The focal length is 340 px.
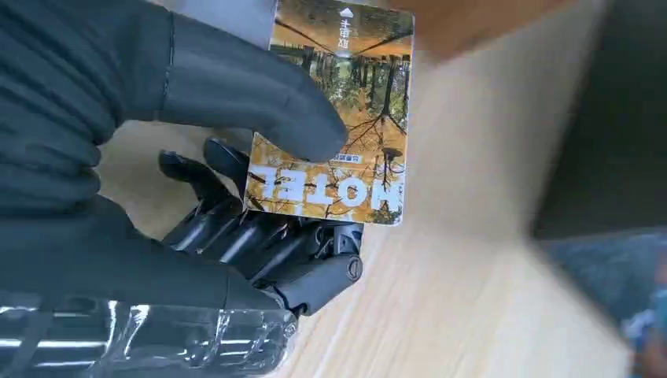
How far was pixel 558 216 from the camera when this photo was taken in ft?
0.94

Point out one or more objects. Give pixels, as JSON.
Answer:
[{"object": "card", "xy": [367, 118]}]

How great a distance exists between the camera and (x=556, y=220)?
0.940ft
